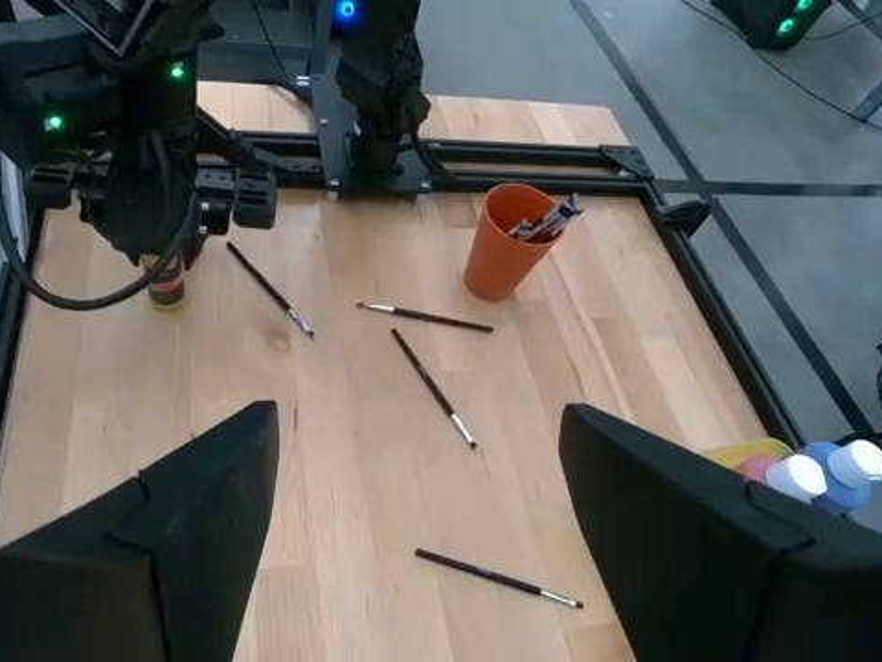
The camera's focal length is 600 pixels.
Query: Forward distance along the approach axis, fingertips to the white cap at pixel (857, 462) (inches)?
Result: 9.9 in
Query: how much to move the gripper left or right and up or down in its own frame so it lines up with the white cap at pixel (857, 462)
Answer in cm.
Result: right by 32.4 cm / down by 17.4 cm
